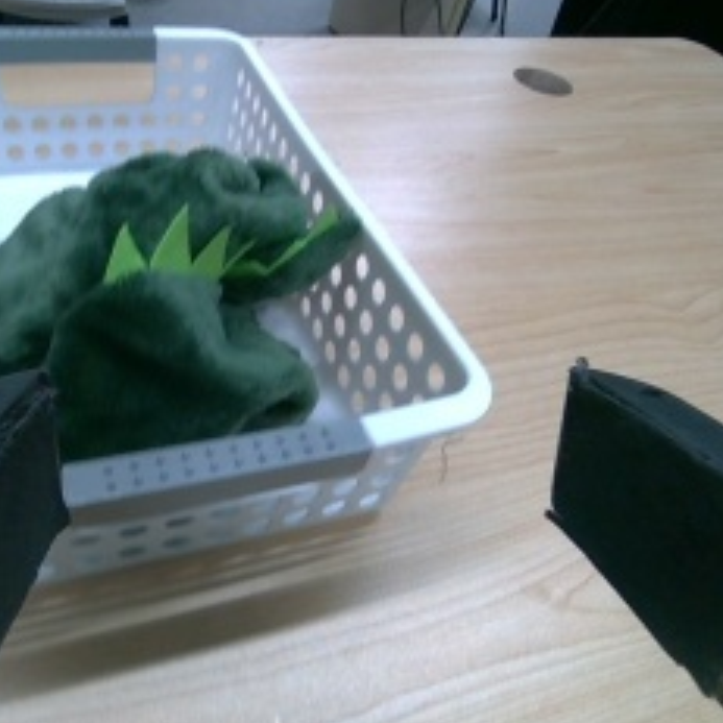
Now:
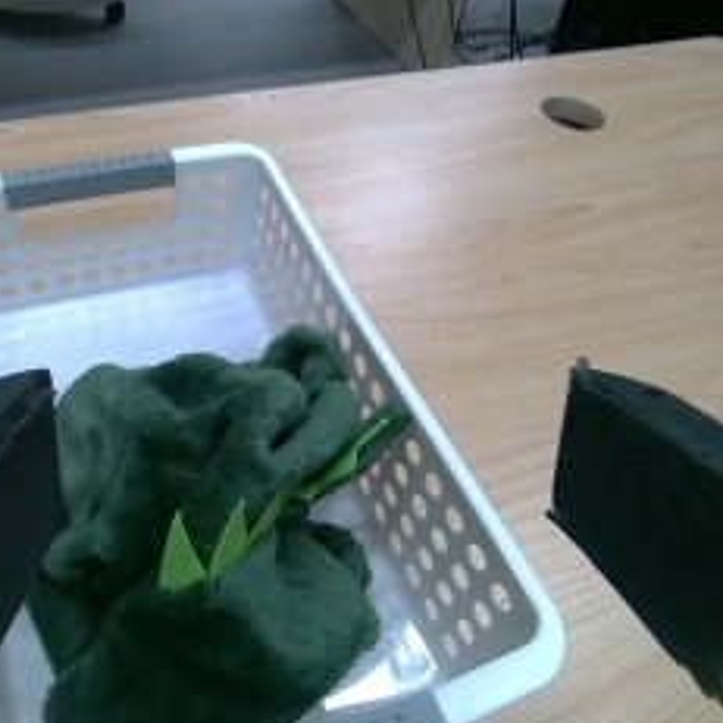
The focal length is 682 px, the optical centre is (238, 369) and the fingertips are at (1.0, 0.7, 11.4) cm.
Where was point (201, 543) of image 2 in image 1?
[144, 241]
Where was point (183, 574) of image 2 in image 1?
[124, 266]
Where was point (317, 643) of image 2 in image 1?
[251, 366]
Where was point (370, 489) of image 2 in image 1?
[323, 330]
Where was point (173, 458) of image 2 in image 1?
[126, 204]
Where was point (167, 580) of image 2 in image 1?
[109, 277]
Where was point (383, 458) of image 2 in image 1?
[333, 280]
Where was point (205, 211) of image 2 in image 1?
[183, 94]
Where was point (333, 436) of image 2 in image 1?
[285, 207]
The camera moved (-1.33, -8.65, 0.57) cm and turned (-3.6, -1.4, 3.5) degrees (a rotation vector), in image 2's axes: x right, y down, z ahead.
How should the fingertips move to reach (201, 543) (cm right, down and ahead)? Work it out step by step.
Same point in image 1: (144, 241)
Lens distortion: small
Without the rotation = (144, 241) rotated by (3.6, 1.4, -3.5) degrees = (151, 202)
Disparity in y = 202 − 543 = -341 px
Pixels from centre = 202 − 369 = -167 px
Depth = (focal length × move down − pixels from centre × move ahead) / disparity = (682 × (-8.65) − (-167) × 0.57) / (-341) = (-5899.3 − (-95.19)) / (-341) = -5804.11 / (-341) = 17.0 cm
Right of the camera = (x − centre x) × depth / focal length = (201 − 238) × 17.0 / 682 = -0.9 cm
Down from the camera = (y − centre y) × depth / focal length = (543 − 369) × 17.0 / 682 = 4.3 cm
Offset = (right, down, depth) − fingertips = (-0.9, 4.3, 17.0) − (1.0, 0.7, 11.4) = (-1.9, 3.6, 5.6) cm
Between the fingers? no
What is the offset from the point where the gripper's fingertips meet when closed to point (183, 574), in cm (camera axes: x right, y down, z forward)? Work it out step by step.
Same point in image 1: (124, 266)
Lens distortion: small
Without the rotation = (124, 266) rotated by (3.6, 1.4, -3.5) degrees = (132, 229)
Disparity in y = 229 − 574 = -345 px
Pixels from centre = 229 − 369 = -140 px
Depth = (focal length × move down − pixels from centre × move ahead) / disparity = (682 × (-8.65) − (-140) × 0.57) / (-345) = (-5899.3 − (-79.8)) / (-345) = -5819.5 / (-345) = 16.9 cm
Right of the camera = (x − centre x) × depth / focal length = (183 − 238) × 16.9 / 682 = -1.4 cm
Down from the camera = (y − centre y) × depth / focal length = (574 − 369) × 16.9 / 682 = 5.1 cm
Offset = (right, down, depth) − fingertips = (-1.4, 5.1, 16.9) − (1.0, 0.7, 11.4) = (-2.4, 4.4, 5.5) cm
Between the fingers? no
